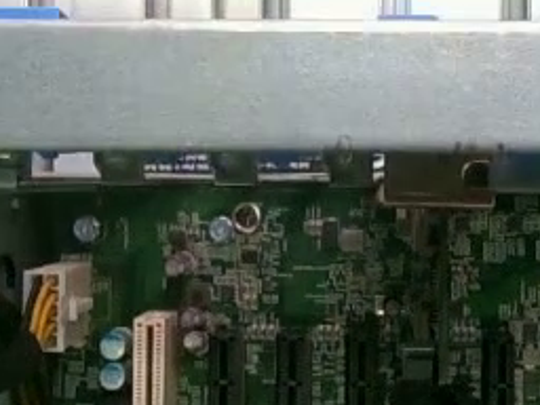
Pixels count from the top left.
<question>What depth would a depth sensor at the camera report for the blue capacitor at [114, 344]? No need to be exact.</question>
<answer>25 cm.</answer>
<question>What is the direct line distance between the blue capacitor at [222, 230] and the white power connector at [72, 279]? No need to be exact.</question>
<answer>4 cm.</answer>
